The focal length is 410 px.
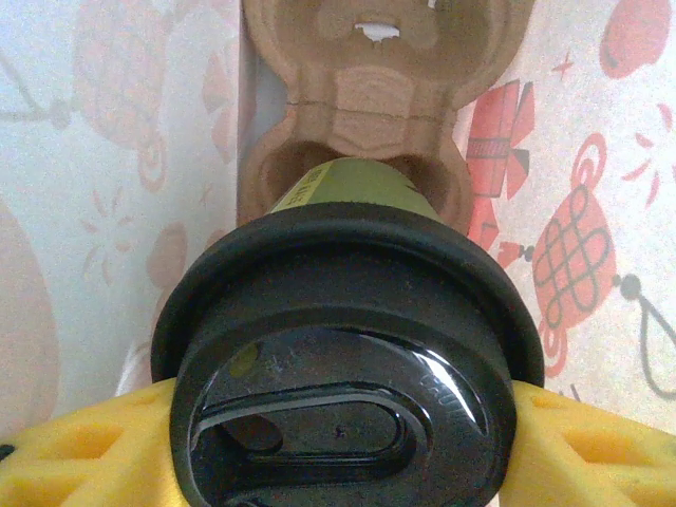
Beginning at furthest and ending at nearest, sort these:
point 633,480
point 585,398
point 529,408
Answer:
point 585,398 → point 529,408 → point 633,480

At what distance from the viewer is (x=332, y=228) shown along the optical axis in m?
0.07

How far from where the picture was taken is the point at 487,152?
175 millimetres

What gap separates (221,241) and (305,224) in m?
0.02

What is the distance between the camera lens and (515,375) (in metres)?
0.09

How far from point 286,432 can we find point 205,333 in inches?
1.10

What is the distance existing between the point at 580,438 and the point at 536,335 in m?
0.02

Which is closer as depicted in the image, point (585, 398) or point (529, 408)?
point (529, 408)

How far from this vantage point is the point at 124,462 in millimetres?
63

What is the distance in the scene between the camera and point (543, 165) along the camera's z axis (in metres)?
0.13

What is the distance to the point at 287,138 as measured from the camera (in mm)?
193

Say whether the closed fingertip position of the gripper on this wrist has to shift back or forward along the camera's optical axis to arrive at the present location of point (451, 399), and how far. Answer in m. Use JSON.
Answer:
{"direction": "back", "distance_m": 0.021}

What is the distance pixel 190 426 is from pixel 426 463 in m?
0.04

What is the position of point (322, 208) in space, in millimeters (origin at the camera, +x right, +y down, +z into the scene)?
(-3, -8, 77)

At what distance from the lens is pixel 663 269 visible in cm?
7.9

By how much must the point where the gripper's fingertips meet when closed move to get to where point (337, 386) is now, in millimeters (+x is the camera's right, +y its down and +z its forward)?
(-1, -11, -20)

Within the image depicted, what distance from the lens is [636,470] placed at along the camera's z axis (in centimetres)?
5.7

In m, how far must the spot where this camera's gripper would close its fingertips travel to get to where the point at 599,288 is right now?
0.07

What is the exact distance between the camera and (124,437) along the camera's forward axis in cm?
6.6

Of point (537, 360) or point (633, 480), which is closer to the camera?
point (633, 480)

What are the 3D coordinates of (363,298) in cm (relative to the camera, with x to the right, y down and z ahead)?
(0.4, 0.7, 6.6)

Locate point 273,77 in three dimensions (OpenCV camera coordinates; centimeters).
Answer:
(-3.2, -8.7, 20.2)

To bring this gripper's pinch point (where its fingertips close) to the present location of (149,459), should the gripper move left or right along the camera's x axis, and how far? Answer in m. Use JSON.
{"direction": "left", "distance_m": 0.034}

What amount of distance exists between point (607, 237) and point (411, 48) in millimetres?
126

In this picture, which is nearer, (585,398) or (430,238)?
(430,238)

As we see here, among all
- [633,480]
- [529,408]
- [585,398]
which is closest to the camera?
[633,480]
